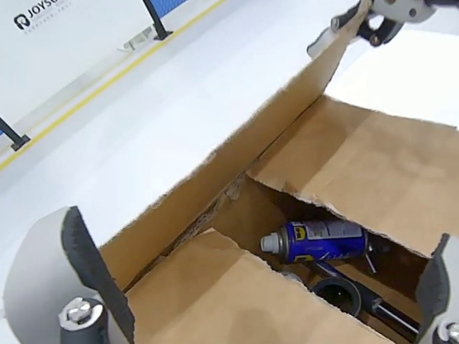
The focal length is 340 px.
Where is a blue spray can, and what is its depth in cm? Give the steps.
Location: (320, 240)
Endpoints: (260, 245), (368, 240)
Size in pixels = sqrt((368 - 260)^2 + (245 - 240)^2) = 108 px
Actual size: about 11.6 cm
Depth = focal length * actual size / size in pixels = 340 * 11.6 / 108 = 36.5 cm
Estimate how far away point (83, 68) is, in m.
2.568
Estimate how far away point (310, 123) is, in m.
0.341
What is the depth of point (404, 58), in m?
0.626
